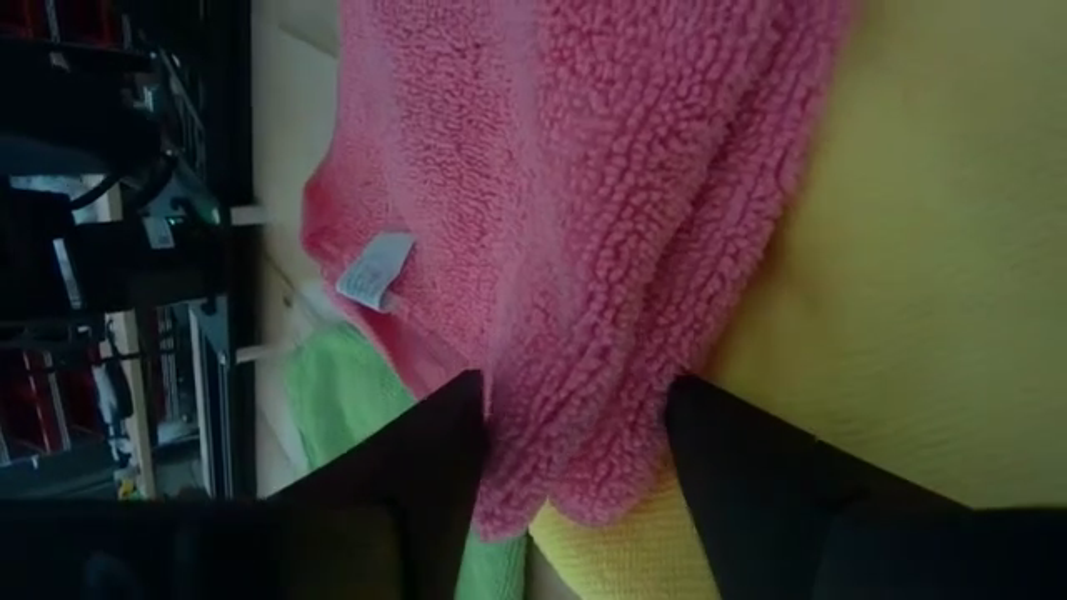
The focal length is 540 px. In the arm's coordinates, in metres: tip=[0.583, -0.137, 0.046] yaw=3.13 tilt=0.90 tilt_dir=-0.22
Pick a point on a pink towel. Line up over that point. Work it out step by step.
Pink towel: at (572, 134)
Where the gripper would land: (587, 399)
Error right in the picture ~ 0.005 m (measured parallel to the ground, though from here the point appears left of the landing spot)
Error up in the picture ~ 0.051 m
Picture right, in the arm's axes = (cos(yaw), sin(yaw)) = (cos(3.13), sin(3.13)) = (-1.000, 0.012)
Picture up, in the arm's axes = (-sin(yaw), cos(yaw)) = (-0.012, -1.000)
Move = error right * picture right + error up * picture up = 0.005 * (-1.000, 0.012) + 0.051 * (-0.012, -1.000) = (-0.006, -0.051) m
Goal = tip + move = (0.583, -0.137) + (-0.006, -0.051) = (0.577, -0.188) m
Distance to move = sqrt((-0.006)**2 + (-0.051)**2) = 0.051 m
Already lined up (within 0.02 m)? 0.051 >= 0.02, so no
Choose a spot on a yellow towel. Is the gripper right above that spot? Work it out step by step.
Yellow towel: at (894, 344)
Where the gripper would land: (587, 399)
Error right in the picture ~ 0.044 m
Error up in the picture ~ 0.016 m
Picture right, in the arm's axes = (cos(yaw), sin(yaw)) = (cos(3.13), sin(3.13)) = (-1.000, 0.012)
Picture up, in the arm's axes = (-sin(yaw), cos(yaw)) = (-0.012, -1.000)
Move = error right * picture right + error up * picture up = 0.044 * (-1.000, 0.012) + 0.016 * (-0.012, -1.000) = (-0.044, -0.015) m
Goal = tip + move = (0.583, -0.137) + (-0.044, -0.015) = (0.539, -0.152) m
Distance to move = sqrt((-0.044)**2 + (-0.015)**2) = 0.046 m
Lined up (within 0.02 m)? 0.046 >= 0.02, so no
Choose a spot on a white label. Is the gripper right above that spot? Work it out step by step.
White label: at (369, 275)
Where the gripper would land: (587, 399)
Error right in the picture ~ -0.084 m
Error up in the picture ~ 0.018 m
Picture right, in the arm's axes = (cos(yaw), sin(yaw)) = (cos(3.13), sin(3.13)) = (-1.000, 0.012)
Picture up, in the arm's axes = (-sin(yaw), cos(yaw)) = (-0.012, -1.000)
Move = error right * picture right + error up * picture up = -0.084 * (-1.000, 0.012) + 0.018 * (-0.012, -1.000) = (0.084, -0.019) m
Goal = tip + move = (0.583, -0.137) + (0.084, -0.019) = (0.667, -0.156) m
Distance to move = sqrt(0.084**2 + (-0.019)**2) = 0.086 m
Lined up (within 0.02 m)? 0.086 >= 0.02, so no
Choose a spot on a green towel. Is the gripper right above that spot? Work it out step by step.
Green towel: at (350, 397)
Where the gripper would land: (587, 399)
Error right in the picture ~ -0.187 m
Error up in the picture ~ -0.056 m
Picture right, in the arm's axes = (cos(yaw), sin(yaw)) = (cos(3.13), sin(3.13)) = (-1.000, 0.012)
Picture up, in the arm's axes = (-sin(yaw), cos(yaw)) = (-0.012, -1.000)
Move = error right * picture right + error up * picture up = -0.187 * (-1.000, 0.012) + (-0.056) * (-0.012, -1.000) = (0.188, 0.054) m
Goal = tip + move = (0.583, -0.137) + (0.188, 0.054) = (0.771, -0.083) m
Distance to move = sqrt(0.188**2 + 0.054**2) = 0.196 m
Lined up (within 0.02 m)? 0.196 >= 0.02, so no
